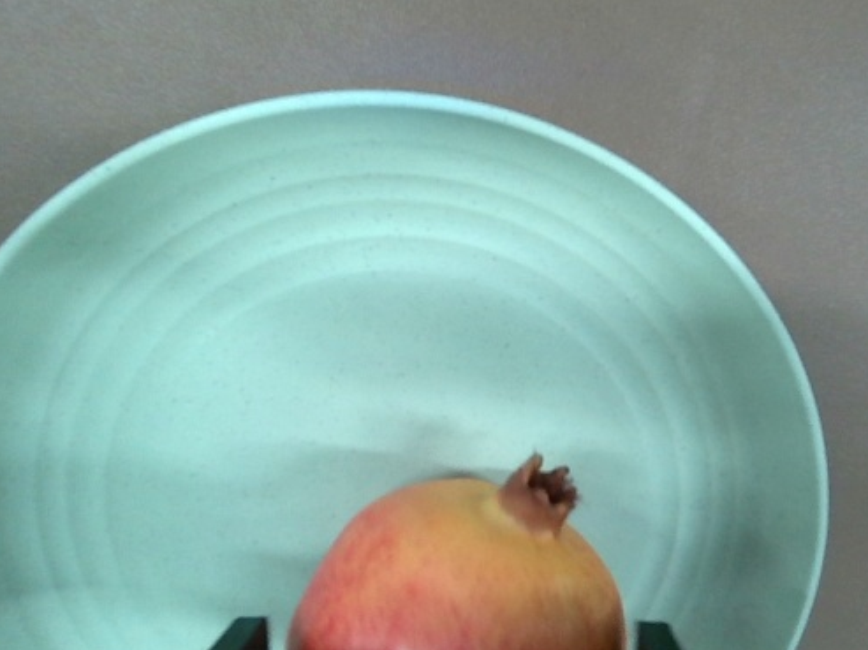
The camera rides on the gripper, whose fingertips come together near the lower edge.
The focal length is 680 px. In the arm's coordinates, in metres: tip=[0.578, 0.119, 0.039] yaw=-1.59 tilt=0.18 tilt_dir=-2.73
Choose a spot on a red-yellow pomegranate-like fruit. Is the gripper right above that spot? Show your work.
Red-yellow pomegranate-like fruit: pixel (456, 645)
Spot straight below the gripper: (457, 641)
Gap right in the image: about 0.000 m
Gap up in the image: about 0.022 m
Image right, in the arm's axes = (cos(yaw), sin(yaw)) = (cos(-1.59), sin(-1.59)) = (-0.019, -1.000)
Image up, in the arm's axes = (-sin(yaw), cos(yaw)) = (1.000, -0.019)
Move = gap right * image right + gap up * image up = 0.000 * (-0.019, -1.000) + 0.022 * (1.000, -0.019) = (0.022, 0.000) m
Goal = tip + move = (0.578, 0.119) + (0.022, 0.000) = (0.600, 0.119) m
Distance to move = sqrt(0.022^2 + 0.000^2) = 0.022 m
Lined up (within 0.02 m)? 0.022 >= 0.02, so no
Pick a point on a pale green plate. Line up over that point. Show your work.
Pale green plate: pixel (308, 303)
Spot straight below the gripper: (457, 641)
Gap right in the image: about -0.034 m
Gap up in the image: about 0.077 m
Image right, in the arm's axes = (cos(yaw), sin(yaw)) = (cos(-1.59), sin(-1.59)) = (-0.019, -1.000)
Image up, in the arm's axes = (-sin(yaw), cos(yaw)) = (1.000, -0.019)
Move = gap right * image right + gap up * image up = -0.034 * (-0.019, -1.000) + 0.077 * (1.000, -0.019) = (0.078, 0.033) m
Goal = tip + move = (0.578, 0.119) + (0.078, 0.033) = (0.656, 0.152) m
Distance to move = sqrt(0.078^2 + 0.033^2) = 0.085 m
Lined up to begin with (within 0.02 m)? 0.085 >= 0.02, so no
